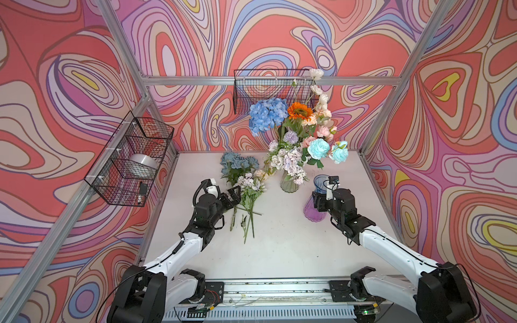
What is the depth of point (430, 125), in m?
0.79
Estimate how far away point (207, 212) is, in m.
0.64
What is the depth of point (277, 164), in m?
0.81
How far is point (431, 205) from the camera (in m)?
0.78
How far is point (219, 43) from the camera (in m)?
0.84
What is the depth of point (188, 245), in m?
0.55
